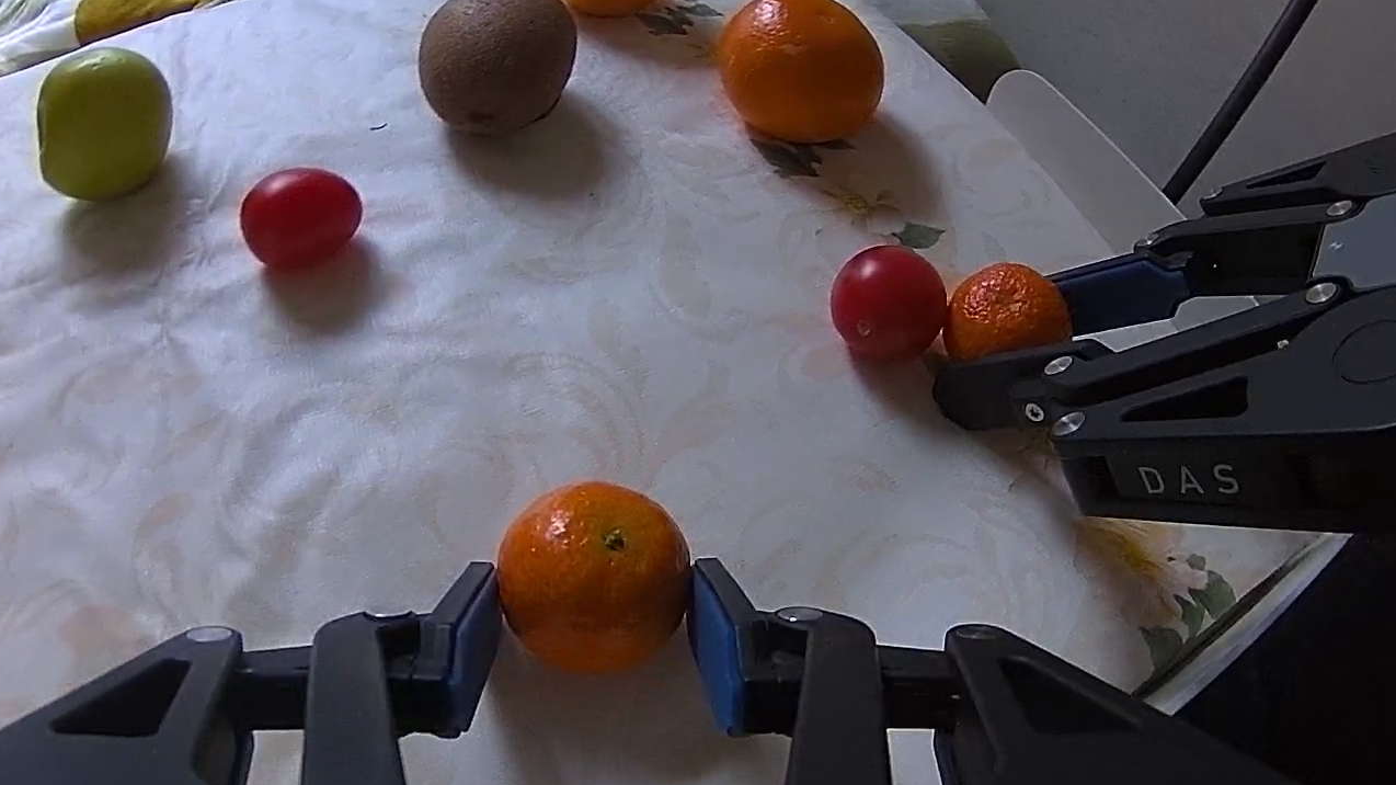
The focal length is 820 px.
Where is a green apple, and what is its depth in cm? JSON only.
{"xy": [103, 136], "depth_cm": 21.2}
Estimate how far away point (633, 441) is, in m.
0.189
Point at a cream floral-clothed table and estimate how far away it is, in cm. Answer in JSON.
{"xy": [48, 420], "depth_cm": 18.1}
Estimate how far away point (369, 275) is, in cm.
21.6
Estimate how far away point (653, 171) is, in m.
0.249
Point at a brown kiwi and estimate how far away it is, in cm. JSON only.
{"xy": [498, 56], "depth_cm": 23.2}
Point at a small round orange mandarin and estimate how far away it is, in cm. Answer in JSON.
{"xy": [593, 577], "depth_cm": 13.4}
